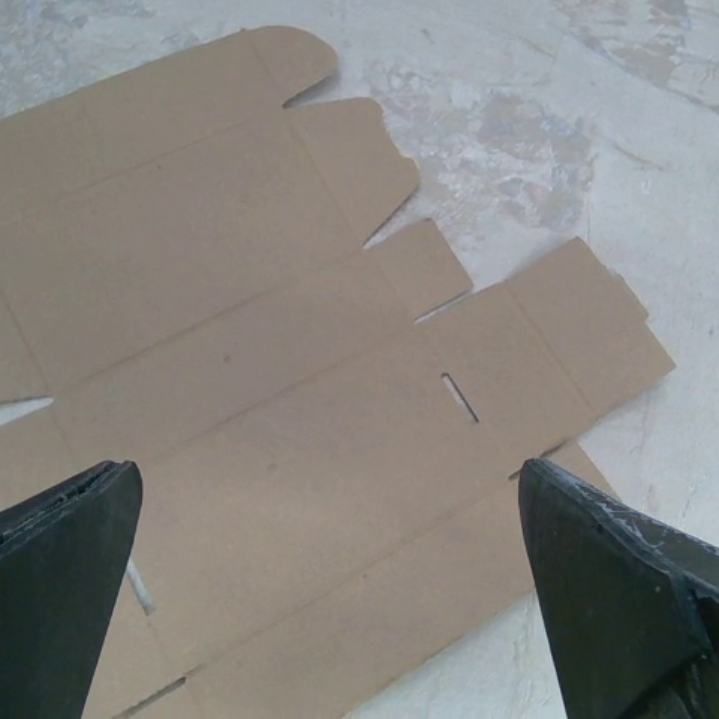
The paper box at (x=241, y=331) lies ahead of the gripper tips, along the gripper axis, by 14.9 centimeters.
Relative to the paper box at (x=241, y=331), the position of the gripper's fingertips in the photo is lower.
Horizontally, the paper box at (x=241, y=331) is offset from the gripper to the left.
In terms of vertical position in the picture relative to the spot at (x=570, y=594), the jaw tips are further up.
